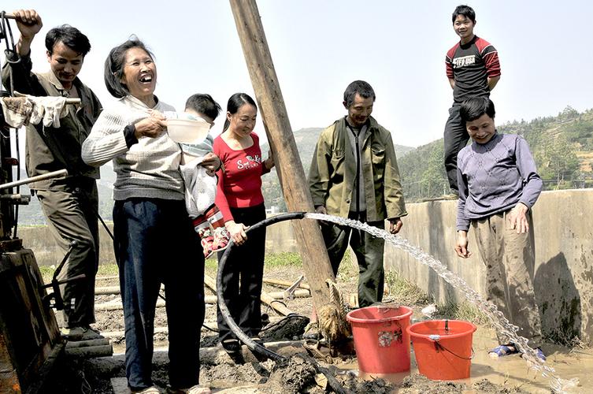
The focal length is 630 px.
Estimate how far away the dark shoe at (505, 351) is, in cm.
441.4
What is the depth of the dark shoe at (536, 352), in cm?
417.2
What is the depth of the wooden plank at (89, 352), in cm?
414.5
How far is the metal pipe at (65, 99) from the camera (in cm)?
327.9
